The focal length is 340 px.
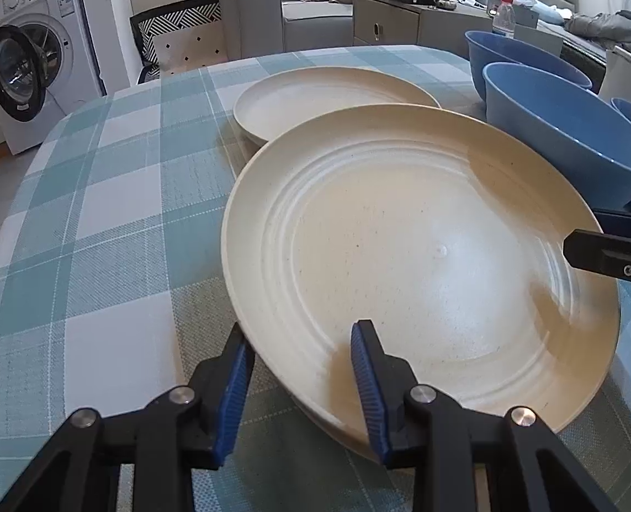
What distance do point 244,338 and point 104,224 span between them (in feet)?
0.61

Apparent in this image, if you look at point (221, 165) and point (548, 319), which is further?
point (221, 165)

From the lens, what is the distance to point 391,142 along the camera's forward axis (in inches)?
7.88

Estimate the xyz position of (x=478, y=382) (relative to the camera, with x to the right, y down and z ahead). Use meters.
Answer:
(0.070, 0.054, 0.126)

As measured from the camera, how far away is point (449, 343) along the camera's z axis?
0.456 ft

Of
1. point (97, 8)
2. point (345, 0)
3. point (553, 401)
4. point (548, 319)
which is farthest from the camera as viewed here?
point (345, 0)

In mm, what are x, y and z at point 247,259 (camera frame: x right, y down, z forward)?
(-28, 2, 138)

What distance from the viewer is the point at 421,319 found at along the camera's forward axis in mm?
146

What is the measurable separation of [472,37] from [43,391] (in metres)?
0.53

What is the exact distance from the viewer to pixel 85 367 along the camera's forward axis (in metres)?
0.15

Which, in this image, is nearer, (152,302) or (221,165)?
(152,302)

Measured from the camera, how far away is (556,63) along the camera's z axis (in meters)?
0.31

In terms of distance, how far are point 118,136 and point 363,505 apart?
1.279 feet

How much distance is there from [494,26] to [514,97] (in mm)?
695

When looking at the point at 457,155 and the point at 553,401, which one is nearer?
the point at 553,401

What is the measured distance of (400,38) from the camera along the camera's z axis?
2.662 ft

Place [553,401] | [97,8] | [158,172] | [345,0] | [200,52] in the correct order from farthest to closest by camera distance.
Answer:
[200,52] → [345,0] → [97,8] → [158,172] → [553,401]

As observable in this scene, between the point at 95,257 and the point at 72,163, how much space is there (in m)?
0.17

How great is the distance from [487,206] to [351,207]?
83 mm

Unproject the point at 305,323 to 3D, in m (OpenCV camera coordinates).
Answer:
(-0.004, 0.027, 0.136)

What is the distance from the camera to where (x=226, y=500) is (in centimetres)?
11.5

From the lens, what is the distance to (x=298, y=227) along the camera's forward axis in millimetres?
164

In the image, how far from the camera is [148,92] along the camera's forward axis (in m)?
0.39
